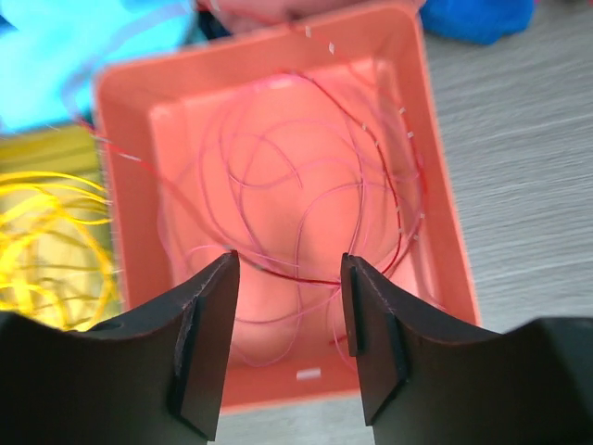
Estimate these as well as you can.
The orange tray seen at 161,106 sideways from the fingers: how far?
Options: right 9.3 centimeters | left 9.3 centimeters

left 9.3 centimeters

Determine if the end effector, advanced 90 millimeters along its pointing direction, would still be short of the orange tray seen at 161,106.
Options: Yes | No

Yes

